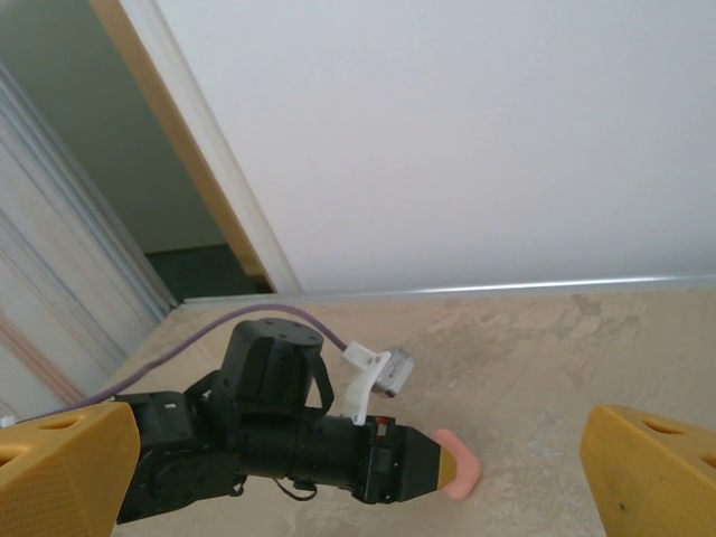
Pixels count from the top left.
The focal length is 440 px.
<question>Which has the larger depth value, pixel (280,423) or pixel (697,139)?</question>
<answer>Pixel (697,139)</answer>
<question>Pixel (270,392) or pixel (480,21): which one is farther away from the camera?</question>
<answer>Pixel (480,21)</answer>
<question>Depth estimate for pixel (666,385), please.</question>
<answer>About 17.1 inches</answer>
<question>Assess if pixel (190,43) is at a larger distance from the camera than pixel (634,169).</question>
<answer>Yes</answer>
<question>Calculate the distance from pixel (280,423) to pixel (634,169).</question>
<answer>About 20.6 inches</answer>
